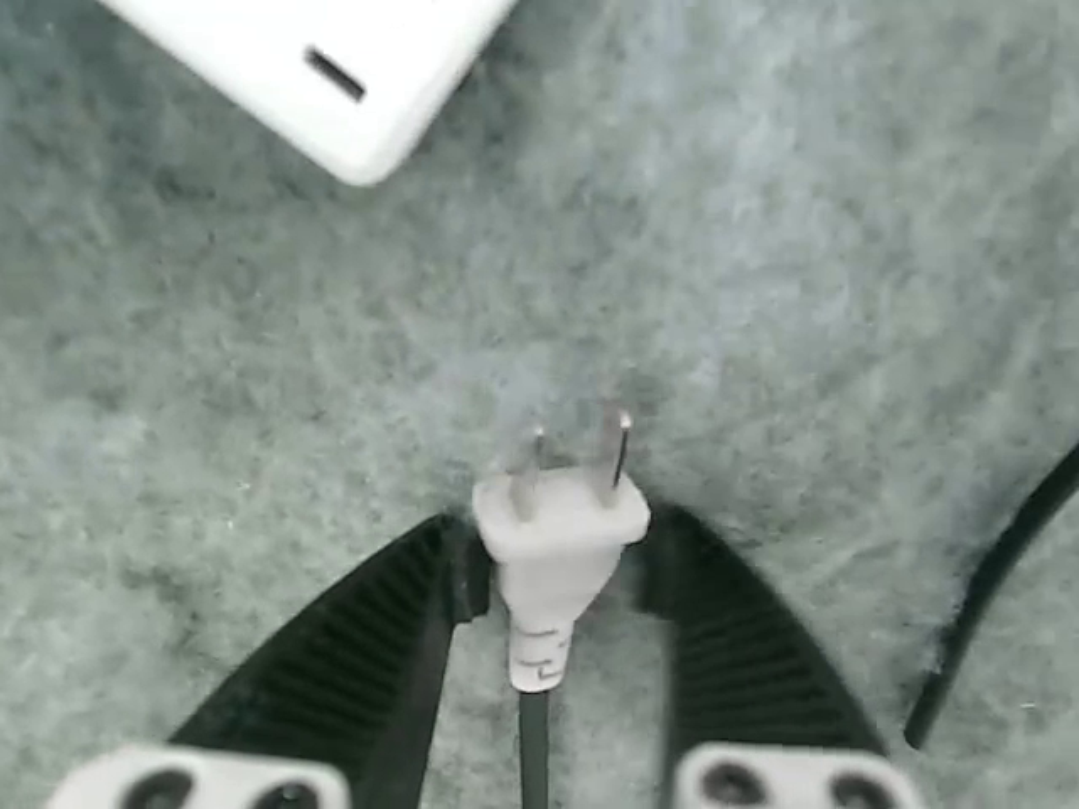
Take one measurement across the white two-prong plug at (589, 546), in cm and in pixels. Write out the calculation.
Actual size: about 2.1 cm
Endpoints: (498, 567), (642, 535)
Size in the image = sqrt((642 - 498)^2 + (567 - 535)^2) = 148 px
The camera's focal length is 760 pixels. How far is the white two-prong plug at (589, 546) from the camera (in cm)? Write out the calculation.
Distance from the camera = focal length * actual size / size in the image = 760 * 2.1 / 148 = 10.8 cm
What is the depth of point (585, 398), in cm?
11.2
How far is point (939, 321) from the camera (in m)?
0.109
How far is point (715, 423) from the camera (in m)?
0.115
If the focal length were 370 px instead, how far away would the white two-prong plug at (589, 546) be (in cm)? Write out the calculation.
Distance from the camera = focal length * actual size / size in the image = 370 * 2.1 / 148 = 5.2 cm
